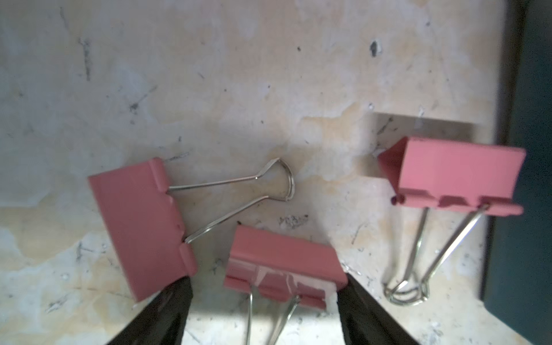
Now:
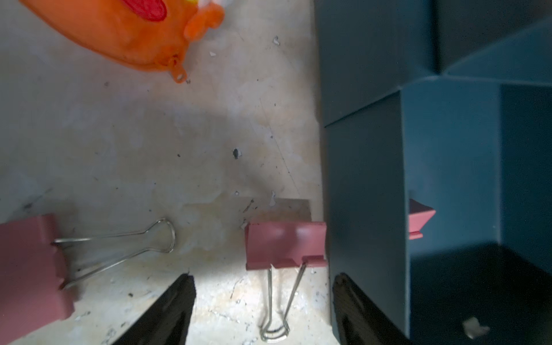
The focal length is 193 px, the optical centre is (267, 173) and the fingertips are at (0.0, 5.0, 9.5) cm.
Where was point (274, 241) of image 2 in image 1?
[441, 167]
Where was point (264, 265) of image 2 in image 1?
[424, 200]
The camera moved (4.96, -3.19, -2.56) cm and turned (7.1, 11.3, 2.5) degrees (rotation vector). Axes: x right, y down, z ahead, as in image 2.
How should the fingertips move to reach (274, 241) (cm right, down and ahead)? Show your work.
In image 1: (441, 167)
Lens distortion: small
With the camera's turn undone = (441, 167) rotated by (-7.1, -11.3, -2.5) degrees = (382, 184)
Disparity in x = 382 - 274 = 108 px
Pixels from centre = 382 - 267 = 115 px
Depth = (focal length * move right - pixels from centre * move ahead) / disparity = (193 * 4.96 - 115 * (-2.56)) / 108 = (957.28 - (-294.4)) / 108 = 1251.68 / 108 = 11.6 cm
Right of the camera: about 0.4 cm
Down from the camera: about 3.8 cm
From the fingertips = (right, down, depth) - fingertips = (0.4, 3.8, 11.6) - (0.0, 5.0, 9.5) = (0.4, -1.2, 2.1) cm
Between the fingers? no
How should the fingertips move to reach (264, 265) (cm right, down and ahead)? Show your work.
In image 1: (424, 200)
Lens distortion: small
With the camera's turn undone = (424, 200) rotated by (-7.1, -11.3, -2.5) degrees = (373, 215)
Disparity in x = 373 - 264 = 109 px
Pixels from centre = 373 - 267 = 106 px
Depth = (focal length * move right - pixels from centre * move ahead) / disparity = (193 * 4.96 - 106 * (-2.56)) / 109 = (957.28 - (-271.36)) / 109 = 1228.64 / 109 = 11.3 cm
Right of the camera: about -0.2 cm
Down from the camera: about 5.0 cm
From the fingertips = (right, down, depth) - fingertips = (-0.2, 5.0, 11.3) - (0.0, 5.0, 9.5) = (-0.2, 0.0, 1.8) cm
Between the fingers? no
